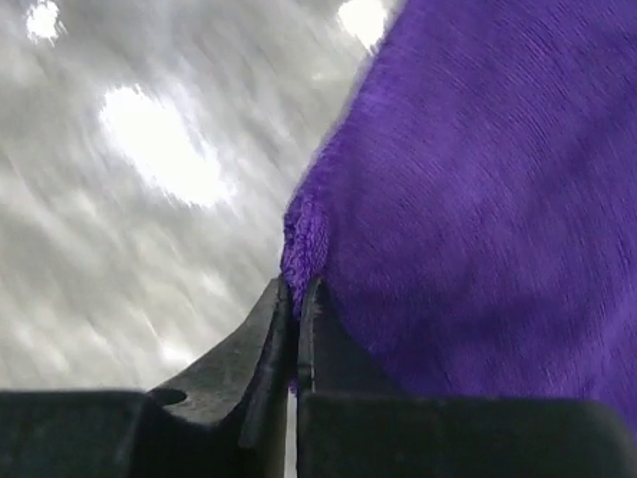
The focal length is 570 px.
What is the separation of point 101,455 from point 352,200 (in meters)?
0.119

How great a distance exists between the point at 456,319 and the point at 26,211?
0.120 meters

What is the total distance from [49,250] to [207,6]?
79 millimetres

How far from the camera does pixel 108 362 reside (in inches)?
6.40

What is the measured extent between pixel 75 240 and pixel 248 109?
6.0cm

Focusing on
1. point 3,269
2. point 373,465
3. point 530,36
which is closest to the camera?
point 373,465

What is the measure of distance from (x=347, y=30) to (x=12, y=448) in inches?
5.12

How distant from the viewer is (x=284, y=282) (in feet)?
0.462

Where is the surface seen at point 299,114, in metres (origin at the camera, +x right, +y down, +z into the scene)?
(-0.005, -0.033, 0.147)

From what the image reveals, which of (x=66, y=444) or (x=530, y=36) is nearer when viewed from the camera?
(x=66, y=444)

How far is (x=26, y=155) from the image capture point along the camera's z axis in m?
0.150

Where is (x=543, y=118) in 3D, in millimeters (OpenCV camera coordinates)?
(56, -30, 139)

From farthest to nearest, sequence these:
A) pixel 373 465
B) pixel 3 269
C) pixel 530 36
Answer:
pixel 3 269 > pixel 530 36 > pixel 373 465

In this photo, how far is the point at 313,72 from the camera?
14.4 cm

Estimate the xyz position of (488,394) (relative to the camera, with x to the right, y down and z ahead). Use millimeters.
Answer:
(47, 42, 156)

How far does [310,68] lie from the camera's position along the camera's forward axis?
144mm

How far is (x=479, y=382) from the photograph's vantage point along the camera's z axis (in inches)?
6.10

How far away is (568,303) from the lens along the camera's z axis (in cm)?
14.7

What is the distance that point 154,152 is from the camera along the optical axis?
0.150 meters

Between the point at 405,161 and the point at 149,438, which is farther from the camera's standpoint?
the point at 405,161

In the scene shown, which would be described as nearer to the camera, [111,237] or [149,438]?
[149,438]

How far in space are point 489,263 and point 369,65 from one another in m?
0.060

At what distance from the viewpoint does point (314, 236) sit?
14.7 cm
